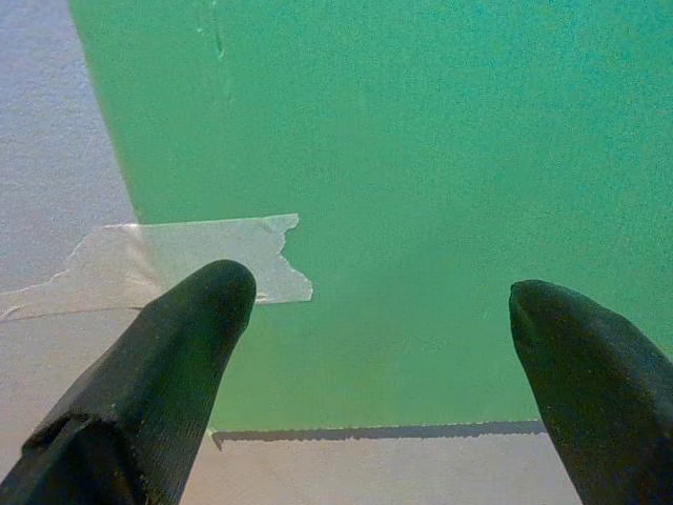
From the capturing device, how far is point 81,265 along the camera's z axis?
0.643ft

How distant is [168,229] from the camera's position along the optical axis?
0.181 meters

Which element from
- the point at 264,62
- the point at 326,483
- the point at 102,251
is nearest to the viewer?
the point at 264,62

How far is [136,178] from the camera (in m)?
0.168

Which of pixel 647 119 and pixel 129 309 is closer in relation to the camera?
pixel 647 119

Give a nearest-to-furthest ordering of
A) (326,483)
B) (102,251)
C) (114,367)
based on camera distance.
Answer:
(114,367)
(102,251)
(326,483)

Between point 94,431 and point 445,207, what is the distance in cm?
14.8

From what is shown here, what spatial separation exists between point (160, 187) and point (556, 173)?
0.158m

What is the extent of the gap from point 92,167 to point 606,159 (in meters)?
0.203

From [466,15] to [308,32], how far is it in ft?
0.173

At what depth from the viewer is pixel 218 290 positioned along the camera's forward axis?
0.280 feet

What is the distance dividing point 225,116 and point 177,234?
0.188 feet

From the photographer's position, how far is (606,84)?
15.5 centimetres

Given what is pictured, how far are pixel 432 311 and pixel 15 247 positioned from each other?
195 millimetres

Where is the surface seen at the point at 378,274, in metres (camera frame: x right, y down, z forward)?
(0.017, 0.010, 0.196)

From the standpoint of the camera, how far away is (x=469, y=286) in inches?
7.89

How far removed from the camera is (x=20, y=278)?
0.661 feet

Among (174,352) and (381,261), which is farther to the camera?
(381,261)

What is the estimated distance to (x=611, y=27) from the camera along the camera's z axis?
145 mm

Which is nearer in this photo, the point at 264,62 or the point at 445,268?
the point at 264,62

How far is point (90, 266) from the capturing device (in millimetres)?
196

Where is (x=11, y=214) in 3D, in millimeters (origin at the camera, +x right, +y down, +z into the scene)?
(-140, -16, 182)

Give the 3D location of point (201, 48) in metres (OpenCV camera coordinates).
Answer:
(-0.046, -0.068, 0.142)
